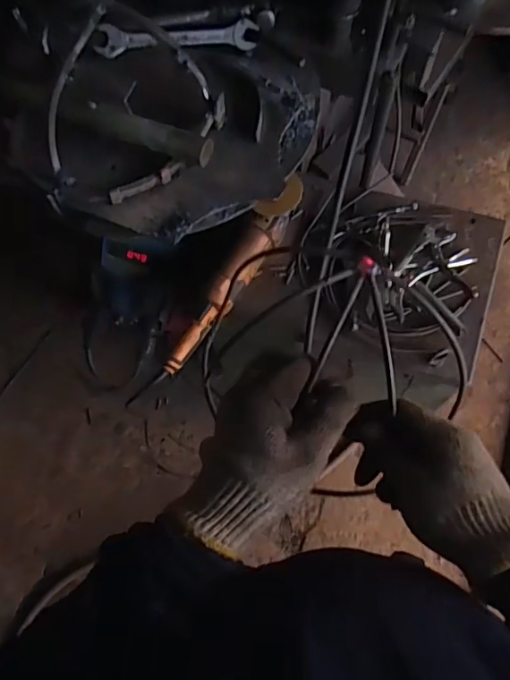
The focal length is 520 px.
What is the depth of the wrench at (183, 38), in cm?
70.4
